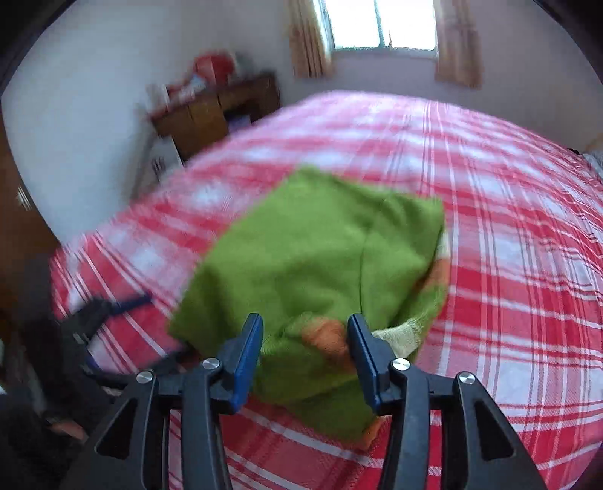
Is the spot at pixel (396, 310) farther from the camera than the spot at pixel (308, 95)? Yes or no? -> No
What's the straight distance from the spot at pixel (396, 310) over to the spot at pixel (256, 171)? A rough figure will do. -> Around 36 cm
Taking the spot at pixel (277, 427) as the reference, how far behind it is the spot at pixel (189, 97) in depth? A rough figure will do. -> Around 98 cm
